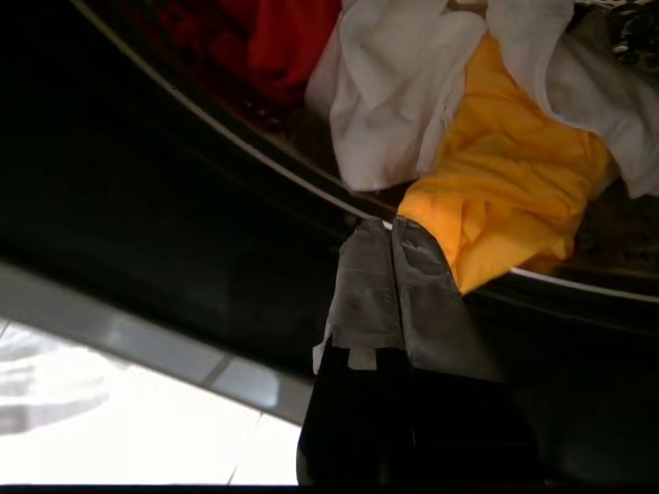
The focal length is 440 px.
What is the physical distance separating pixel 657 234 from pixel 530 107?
0.365ft

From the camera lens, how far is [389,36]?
244 mm

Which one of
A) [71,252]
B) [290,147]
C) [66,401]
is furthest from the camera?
[66,401]

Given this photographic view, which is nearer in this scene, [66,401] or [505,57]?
[505,57]

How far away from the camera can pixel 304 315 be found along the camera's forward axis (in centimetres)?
23.2

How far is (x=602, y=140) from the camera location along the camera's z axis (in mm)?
228

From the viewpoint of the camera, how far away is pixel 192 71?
0.233 meters

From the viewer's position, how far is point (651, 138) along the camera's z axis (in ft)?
0.770

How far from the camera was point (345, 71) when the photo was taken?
9.97 inches

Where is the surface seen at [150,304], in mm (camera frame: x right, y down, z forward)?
(-81, 26, 205)

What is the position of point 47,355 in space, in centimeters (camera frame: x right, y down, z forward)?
(-35.5, 13.7, 57.2)

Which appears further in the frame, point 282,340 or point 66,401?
point 66,401

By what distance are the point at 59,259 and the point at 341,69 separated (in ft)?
0.570

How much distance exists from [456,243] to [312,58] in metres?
0.143

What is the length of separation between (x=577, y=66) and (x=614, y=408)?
0.174 metres

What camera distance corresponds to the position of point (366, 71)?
24.7 centimetres

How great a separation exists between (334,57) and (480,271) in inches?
5.95

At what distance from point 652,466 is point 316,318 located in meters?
0.168

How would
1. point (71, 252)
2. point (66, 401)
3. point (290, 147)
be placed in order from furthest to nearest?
point (66, 401) → point (290, 147) → point (71, 252)

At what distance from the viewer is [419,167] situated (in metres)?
0.260

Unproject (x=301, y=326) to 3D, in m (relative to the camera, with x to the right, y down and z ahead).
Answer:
(-0.014, 0.041, 0.230)

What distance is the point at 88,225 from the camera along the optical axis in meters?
0.188
